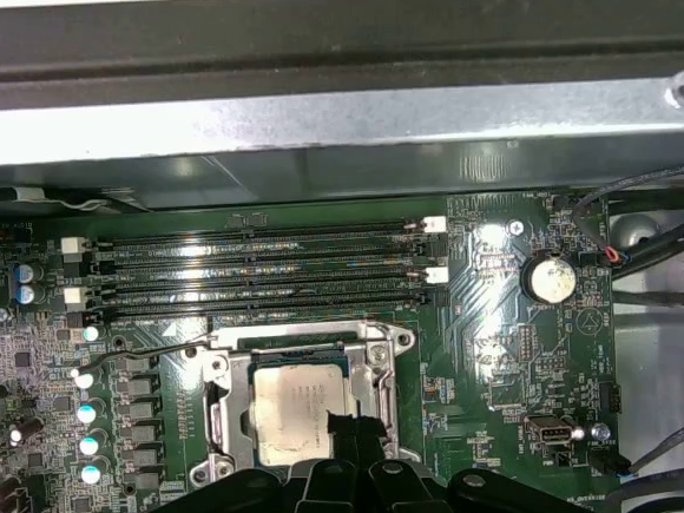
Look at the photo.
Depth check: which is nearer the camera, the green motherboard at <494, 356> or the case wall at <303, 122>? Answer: The case wall is closer.
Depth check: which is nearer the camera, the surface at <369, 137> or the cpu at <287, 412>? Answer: The surface at <369, 137> is closer.
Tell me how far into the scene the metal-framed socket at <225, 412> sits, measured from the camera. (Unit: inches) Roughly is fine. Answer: The depth is 8 in.
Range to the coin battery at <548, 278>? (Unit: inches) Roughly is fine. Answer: Its depth is about 8 in.
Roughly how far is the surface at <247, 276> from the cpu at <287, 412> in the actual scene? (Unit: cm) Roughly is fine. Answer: About 6 cm, straight-line.
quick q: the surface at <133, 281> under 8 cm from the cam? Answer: no
